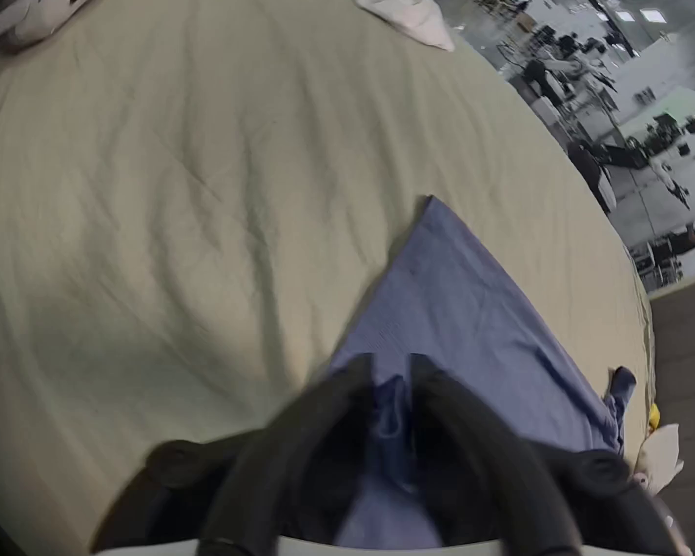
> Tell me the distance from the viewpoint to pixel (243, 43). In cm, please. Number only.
19.7
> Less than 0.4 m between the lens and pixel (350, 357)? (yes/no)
yes
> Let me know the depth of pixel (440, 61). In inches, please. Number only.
14.2
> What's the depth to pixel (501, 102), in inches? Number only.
16.8
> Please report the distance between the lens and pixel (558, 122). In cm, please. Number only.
233.6
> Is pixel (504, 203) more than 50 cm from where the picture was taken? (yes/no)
no
